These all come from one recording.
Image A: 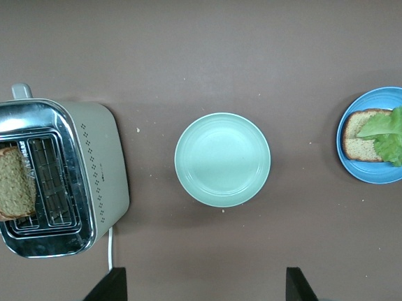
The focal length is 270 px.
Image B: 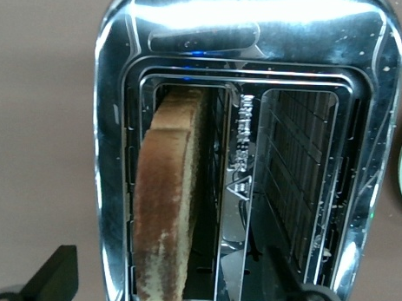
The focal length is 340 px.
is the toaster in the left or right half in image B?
right
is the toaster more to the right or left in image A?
left
